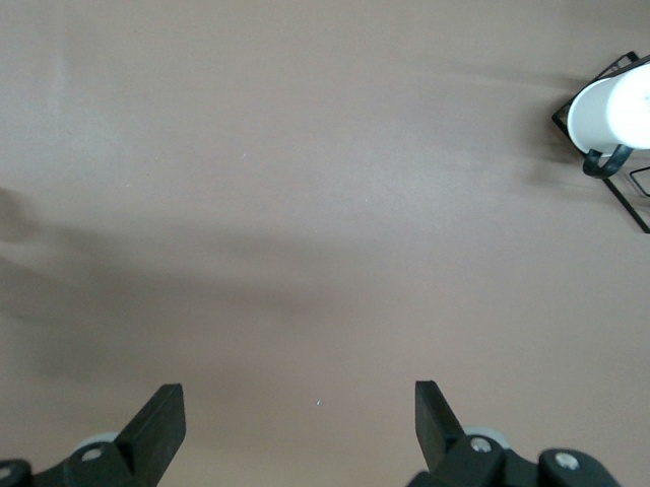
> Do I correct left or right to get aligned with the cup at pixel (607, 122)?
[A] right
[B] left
[A]
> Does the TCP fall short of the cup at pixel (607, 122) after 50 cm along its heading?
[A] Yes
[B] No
[B]
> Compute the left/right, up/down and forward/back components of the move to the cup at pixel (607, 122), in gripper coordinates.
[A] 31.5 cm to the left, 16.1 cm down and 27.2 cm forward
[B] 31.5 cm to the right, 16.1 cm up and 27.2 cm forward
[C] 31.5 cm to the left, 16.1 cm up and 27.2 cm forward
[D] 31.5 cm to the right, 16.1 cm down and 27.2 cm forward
[B]
